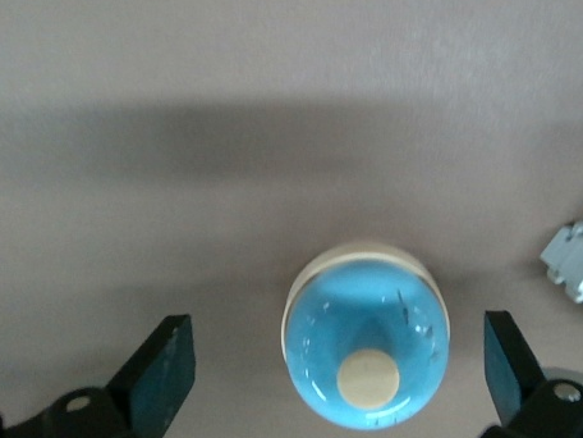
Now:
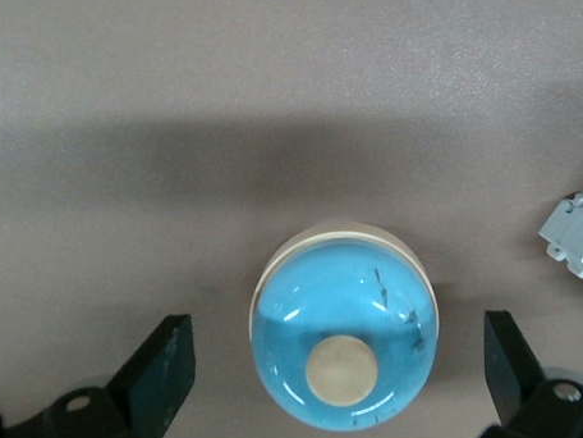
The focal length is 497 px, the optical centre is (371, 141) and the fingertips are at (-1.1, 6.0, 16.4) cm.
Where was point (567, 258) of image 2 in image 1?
[565, 281]
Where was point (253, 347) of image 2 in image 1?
[286, 354]
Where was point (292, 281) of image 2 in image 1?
[322, 298]
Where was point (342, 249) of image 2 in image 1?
[366, 270]
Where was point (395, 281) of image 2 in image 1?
[414, 299]
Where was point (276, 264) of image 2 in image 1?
[307, 281]
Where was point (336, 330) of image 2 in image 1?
[364, 344]
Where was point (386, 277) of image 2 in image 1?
[407, 296]
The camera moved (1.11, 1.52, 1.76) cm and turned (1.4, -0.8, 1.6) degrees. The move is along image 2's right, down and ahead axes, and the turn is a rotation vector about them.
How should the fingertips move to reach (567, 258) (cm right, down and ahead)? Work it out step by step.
Match in image 1: (565, 281)
Lens distortion: small
Without the rotation = (565, 281) rotated by (-1.4, 0.8, -1.6) degrees = (579, 289)
Parallax in y = 289 − 258 = 31 px
Pixels from centre = 289 − 141 = 148 px
Depth = (focal length × move down − pixels from centre × move ahead) ÷ parallax = (497 × 1.52 − 148 × 1.76) ÷ 31 = (755.44 − 260.48) ÷ 31 = 494.96 ÷ 31 = 16.0 cm
Right of the camera = (x − centre x) × depth ÷ focal length = (567 − 371) × 16.0 ÷ 497 = 6.3 cm
Down from the camera = (y − centre y) × depth ÷ focal length = (258 − 141) × 16.0 ÷ 497 = 3.8 cm
Offset = (right, down, depth) − fingertips = (6.3, 3.8, 16.0) − (-1.1, 6.0, 16.4) = (7.4, -2.2, -0.4) cm
Between the fingers? no
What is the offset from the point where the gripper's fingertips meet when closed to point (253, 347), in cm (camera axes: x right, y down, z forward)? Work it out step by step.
Match in image 1: (286, 354)
Lens distortion: small
Without the rotation = (286, 354) rotated by (-1.4, 0.8, -1.6) degrees = (298, 370)
Parallax in x = 298 − 253 = 45 px
Pixels from centre = 298 − 371 = -73 px
Depth = (focal length × move right − pixels from centre × move ahead) ÷ parallax = (497 × 1.11 − (-73) × 1.76) ÷ 45 = (551.67 − (-128.48)) ÷ 45 = 680.15 ÷ 45 = 15.1 cm
Right of the camera = (x − centre x) × depth ÷ focal length = (253 − 371) × 15.1 ÷ 497 = -3.6 cm
Down from the camera = (y − centre y) × depth ÷ focal length = (347 − 141) × 15.1 ÷ 497 = 6.3 cm
Offset = (right, down, depth) − fingertips = (-3.6, 6.3, 15.1) − (-1.1, 6.0, 16.4) = (-2.5, 0.3, -1.3) cm
Between the fingers? maybe
